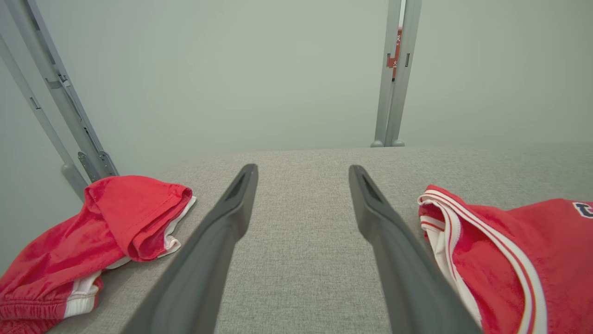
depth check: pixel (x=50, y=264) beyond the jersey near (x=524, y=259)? yes
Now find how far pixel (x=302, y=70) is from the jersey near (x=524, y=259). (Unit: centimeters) approx. 59.7 centimeters
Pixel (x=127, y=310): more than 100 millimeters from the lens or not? yes
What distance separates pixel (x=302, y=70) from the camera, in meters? approx. 0.639 meters
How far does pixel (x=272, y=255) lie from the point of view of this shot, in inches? approx. 9.1 inches
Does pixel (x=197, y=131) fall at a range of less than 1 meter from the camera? yes
